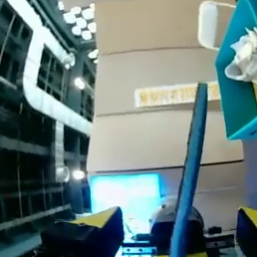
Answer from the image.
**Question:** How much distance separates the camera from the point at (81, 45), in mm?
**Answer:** 6852 mm

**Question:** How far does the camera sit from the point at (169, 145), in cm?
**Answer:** 200.6 cm

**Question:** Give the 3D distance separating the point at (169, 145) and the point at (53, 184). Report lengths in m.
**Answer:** 5.792 m

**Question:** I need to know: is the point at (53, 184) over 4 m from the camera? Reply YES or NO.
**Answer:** YES

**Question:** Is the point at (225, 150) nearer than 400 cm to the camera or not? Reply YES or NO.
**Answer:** YES

